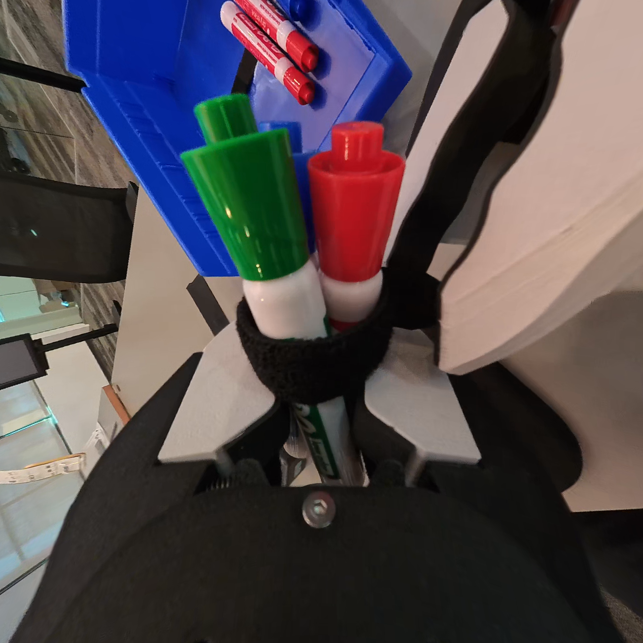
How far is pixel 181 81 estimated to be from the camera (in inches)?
13.12

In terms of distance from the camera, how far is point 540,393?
0.677ft

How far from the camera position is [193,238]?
264 millimetres

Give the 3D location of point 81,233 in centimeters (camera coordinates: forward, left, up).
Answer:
(87.6, 77.8, 28.5)

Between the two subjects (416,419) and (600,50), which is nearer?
(600,50)

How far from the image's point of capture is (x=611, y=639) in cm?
3.8

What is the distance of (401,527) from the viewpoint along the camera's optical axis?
0.047 m

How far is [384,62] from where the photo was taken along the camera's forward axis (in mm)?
156

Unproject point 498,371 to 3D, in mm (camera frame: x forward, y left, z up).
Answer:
(209, -138, -39)

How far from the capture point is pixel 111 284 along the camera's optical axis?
9.888 ft

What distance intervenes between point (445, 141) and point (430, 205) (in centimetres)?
1.7

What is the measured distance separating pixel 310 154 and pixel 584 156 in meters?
0.047

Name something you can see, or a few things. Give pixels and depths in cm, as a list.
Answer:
- blue bin [146,104]: 31.5 cm
- black strap [313,365]: 6.4 cm

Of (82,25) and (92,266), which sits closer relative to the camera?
(82,25)

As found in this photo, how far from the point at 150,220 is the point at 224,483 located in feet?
2.196

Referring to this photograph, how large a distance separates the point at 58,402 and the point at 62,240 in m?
4.167

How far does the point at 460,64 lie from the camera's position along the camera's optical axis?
0.266 ft
